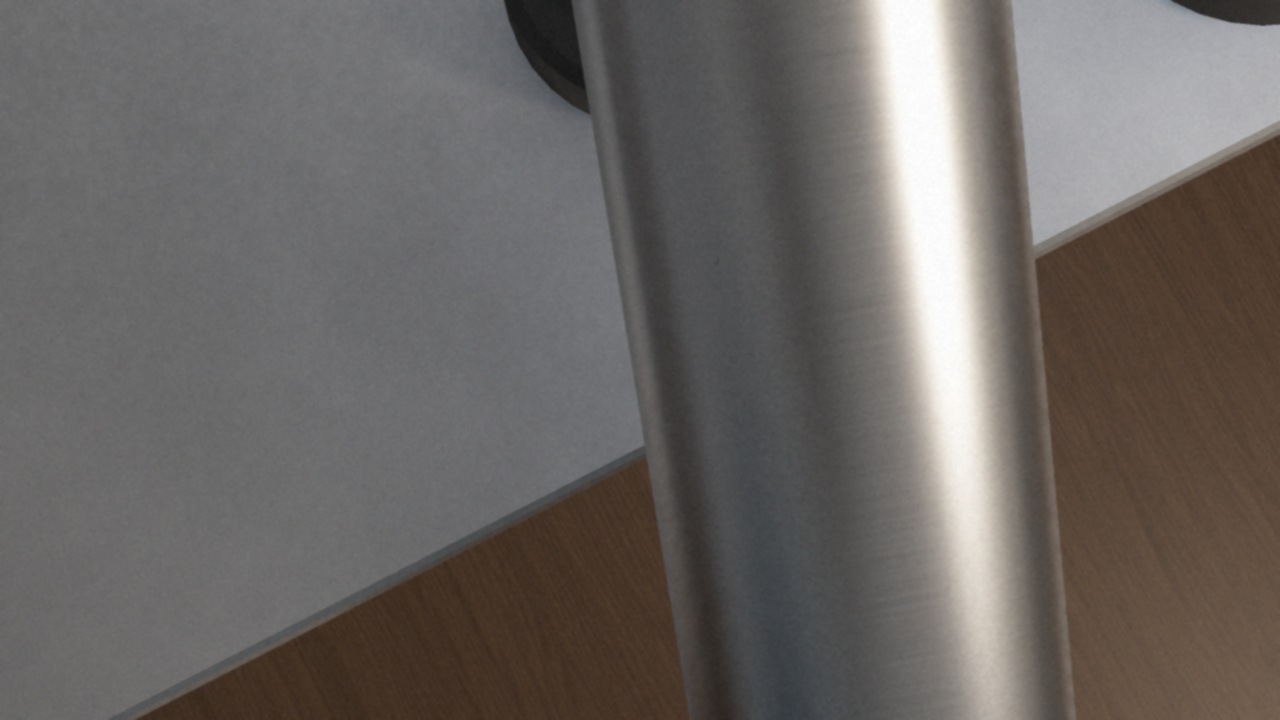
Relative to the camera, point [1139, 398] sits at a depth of 57.2 inches.
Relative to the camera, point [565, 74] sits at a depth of 20.1 inches.
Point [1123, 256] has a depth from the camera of 57.7 inches.
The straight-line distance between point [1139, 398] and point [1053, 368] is 2.7 inches.
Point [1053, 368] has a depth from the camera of 57.3 inches.
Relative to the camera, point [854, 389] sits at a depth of 8.5 inches.
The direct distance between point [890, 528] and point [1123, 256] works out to 50.8 inches.
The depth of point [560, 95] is 21.1 inches.
